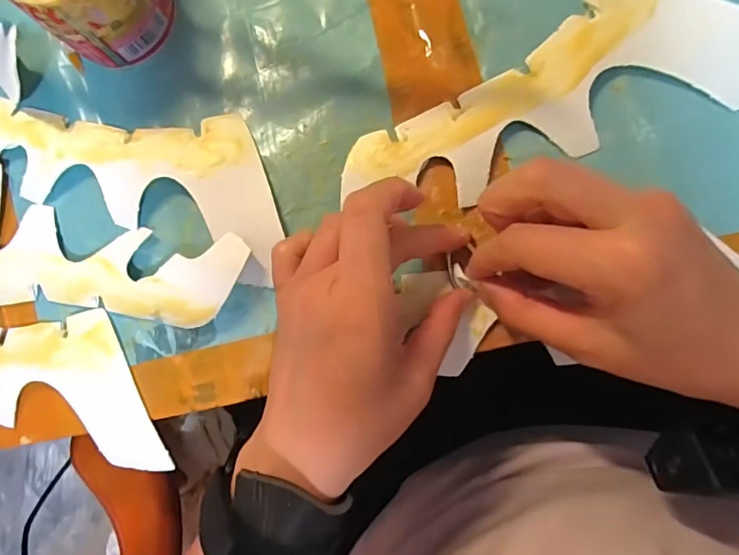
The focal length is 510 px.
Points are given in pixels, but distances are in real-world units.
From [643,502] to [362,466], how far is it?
0.534 ft

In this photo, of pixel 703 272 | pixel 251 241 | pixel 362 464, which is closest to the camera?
pixel 703 272

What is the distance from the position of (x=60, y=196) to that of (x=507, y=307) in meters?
0.24

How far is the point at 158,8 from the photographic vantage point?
0.795 ft

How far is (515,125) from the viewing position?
0.27 metres

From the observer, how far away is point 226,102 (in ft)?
0.87

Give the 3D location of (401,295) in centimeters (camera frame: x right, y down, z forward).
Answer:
(1.4, 0.9, 26.4)

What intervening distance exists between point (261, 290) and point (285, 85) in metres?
0.11

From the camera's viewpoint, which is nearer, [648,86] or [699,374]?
[699,374]

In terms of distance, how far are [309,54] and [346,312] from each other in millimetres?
146

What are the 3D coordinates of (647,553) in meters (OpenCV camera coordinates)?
(0.129, 0.130, 0.259)

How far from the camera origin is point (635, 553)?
0.26 metres

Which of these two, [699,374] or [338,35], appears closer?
[699,374]

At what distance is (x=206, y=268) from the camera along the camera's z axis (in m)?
0.25

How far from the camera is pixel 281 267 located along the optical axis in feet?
0.80

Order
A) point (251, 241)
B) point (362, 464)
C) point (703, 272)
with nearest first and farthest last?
point (703, 272) → point (362, 464) → point (251, 241)

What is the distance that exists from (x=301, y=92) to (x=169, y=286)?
0.12 metres

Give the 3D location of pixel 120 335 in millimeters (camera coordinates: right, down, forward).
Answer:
(-139, 32, 266)

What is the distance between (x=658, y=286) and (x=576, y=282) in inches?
1.01

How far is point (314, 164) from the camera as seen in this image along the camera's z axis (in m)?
0.26

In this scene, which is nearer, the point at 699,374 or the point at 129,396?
the point at 699,374

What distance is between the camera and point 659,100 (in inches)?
10.47

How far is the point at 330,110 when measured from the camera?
10.36 inches
